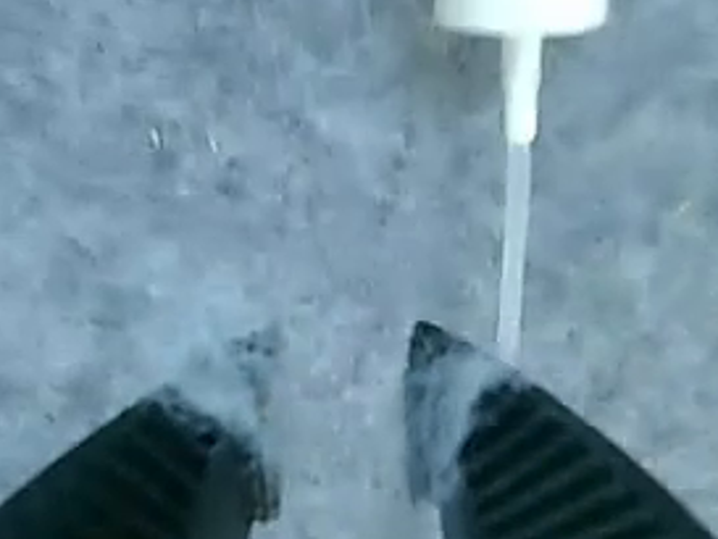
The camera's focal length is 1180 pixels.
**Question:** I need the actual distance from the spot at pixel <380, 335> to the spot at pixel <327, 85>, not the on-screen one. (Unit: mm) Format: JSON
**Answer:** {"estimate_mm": 44}

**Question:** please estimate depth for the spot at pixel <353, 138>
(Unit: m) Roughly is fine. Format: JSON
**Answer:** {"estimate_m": 0.18}

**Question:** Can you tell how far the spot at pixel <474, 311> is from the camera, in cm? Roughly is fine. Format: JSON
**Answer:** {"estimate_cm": 20}

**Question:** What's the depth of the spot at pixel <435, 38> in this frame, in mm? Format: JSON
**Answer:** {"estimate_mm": 175}

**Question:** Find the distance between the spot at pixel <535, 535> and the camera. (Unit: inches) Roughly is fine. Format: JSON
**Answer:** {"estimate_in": 4}

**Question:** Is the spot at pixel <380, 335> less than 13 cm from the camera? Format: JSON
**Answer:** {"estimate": false}

